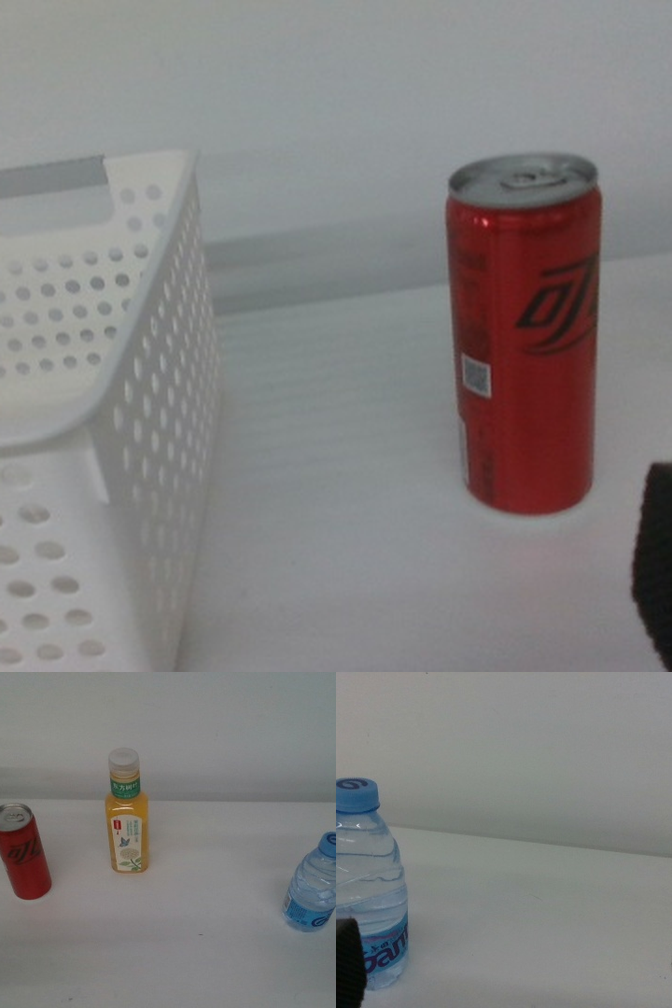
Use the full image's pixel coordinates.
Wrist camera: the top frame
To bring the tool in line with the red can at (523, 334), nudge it right.
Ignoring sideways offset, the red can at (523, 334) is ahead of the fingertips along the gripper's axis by 19.8 cm.
